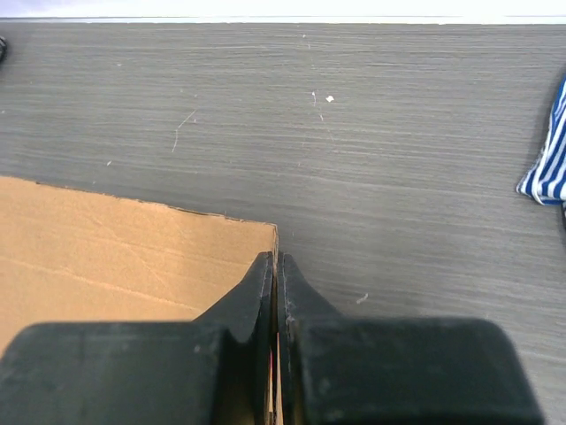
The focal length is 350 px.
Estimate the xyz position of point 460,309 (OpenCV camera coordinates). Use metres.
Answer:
(0.149, 0.076, 0.281)

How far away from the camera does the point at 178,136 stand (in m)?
0.39

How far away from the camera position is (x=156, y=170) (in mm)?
383

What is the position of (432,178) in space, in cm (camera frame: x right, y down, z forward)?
(14.4, -3.5, 32.1)

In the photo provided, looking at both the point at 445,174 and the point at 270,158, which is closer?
the point at 445,174

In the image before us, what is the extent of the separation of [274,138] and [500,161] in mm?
216

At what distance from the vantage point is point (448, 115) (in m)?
0.34

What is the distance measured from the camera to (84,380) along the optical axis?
31mm

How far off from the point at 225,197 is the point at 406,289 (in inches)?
7.57

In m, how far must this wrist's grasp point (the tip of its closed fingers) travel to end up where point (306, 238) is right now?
0.18

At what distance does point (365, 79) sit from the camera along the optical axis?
37.0 cm

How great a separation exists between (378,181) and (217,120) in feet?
0.62

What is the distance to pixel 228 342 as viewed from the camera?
0.04m

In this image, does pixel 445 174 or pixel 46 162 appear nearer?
pixel 445 174

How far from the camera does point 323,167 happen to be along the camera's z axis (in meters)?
0.35

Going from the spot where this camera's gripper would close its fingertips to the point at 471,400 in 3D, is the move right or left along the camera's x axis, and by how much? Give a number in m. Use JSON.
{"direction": "right", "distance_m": 0.019}

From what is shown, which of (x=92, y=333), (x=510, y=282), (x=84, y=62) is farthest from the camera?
(x=84, y=62)

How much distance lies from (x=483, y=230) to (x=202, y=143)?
0.29 metres

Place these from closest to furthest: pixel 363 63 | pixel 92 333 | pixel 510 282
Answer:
pixel 92 333
pixel 510 282
pixel 363 63

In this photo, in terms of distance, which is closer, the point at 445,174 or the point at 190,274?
the point at 190,274

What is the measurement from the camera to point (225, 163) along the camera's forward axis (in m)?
0.37

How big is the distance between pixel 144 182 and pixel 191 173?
0.06 meters

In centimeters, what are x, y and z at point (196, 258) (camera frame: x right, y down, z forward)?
(-4.9, 2.6, 21.1)

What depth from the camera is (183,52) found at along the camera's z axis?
0.43 meters

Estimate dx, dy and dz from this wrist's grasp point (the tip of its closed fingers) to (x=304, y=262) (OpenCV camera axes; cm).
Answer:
(2.6, 2.4, 16.9)

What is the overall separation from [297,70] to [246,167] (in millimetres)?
130

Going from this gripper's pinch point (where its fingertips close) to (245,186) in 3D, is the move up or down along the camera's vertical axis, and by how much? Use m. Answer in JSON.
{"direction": "up", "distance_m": 0.049}
